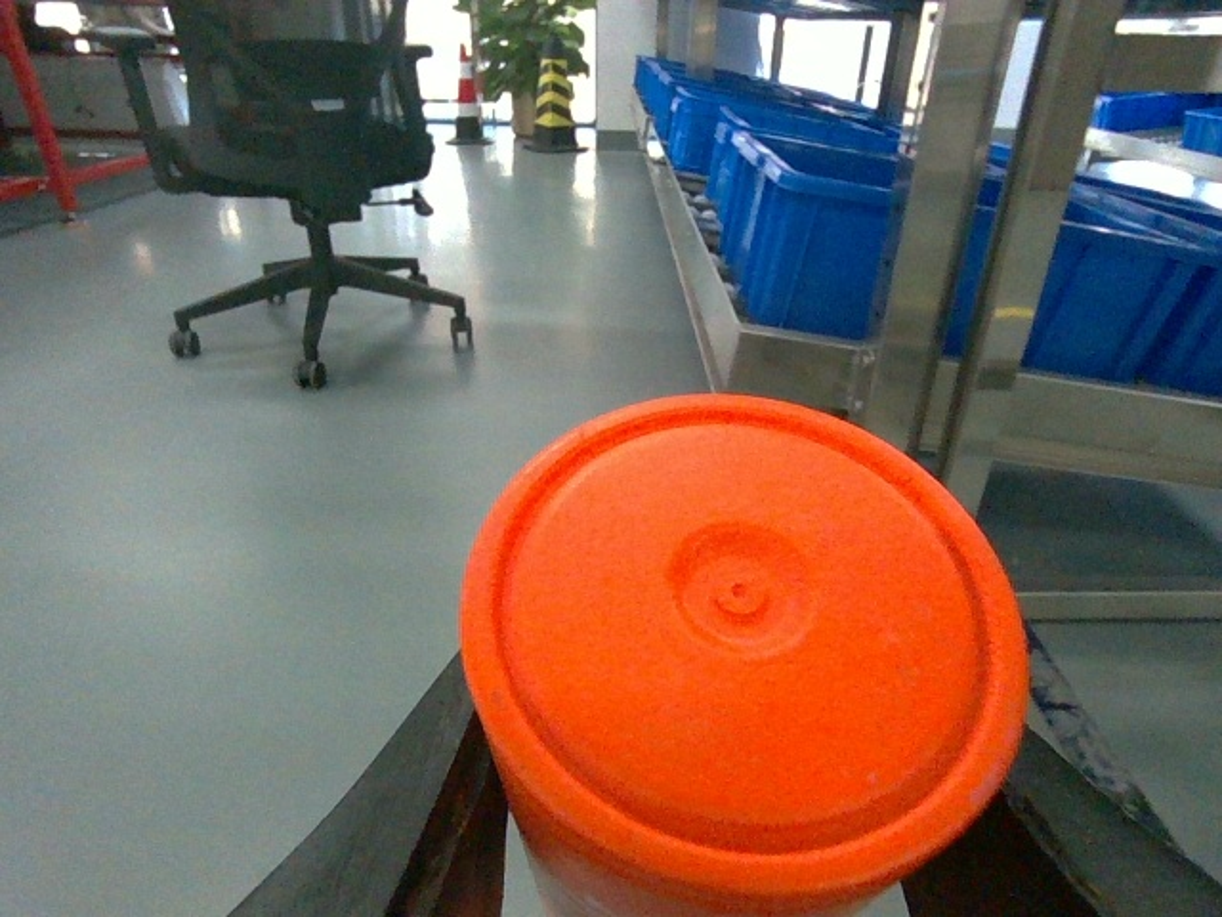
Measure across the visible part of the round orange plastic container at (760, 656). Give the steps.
Actual size ≈ 4.7 cm
Edges: (463, 656), (1026, 656)
Apparent size = 1026 − 463 = 563 px
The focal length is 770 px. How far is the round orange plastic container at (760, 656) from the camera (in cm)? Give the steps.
Distance from the camera = focal length × actual size ÷ apparent size = 770 × 4.7 ÷ 563 = 6.4 cm
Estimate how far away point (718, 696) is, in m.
0.06
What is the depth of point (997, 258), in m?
0.66
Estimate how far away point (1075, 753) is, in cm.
58.4
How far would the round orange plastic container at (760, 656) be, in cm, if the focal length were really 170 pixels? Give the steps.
Distance from the camera = focal length × actual size ÷ apparent size = 170 × 4.7 ÷ 563 = 1.4 cm
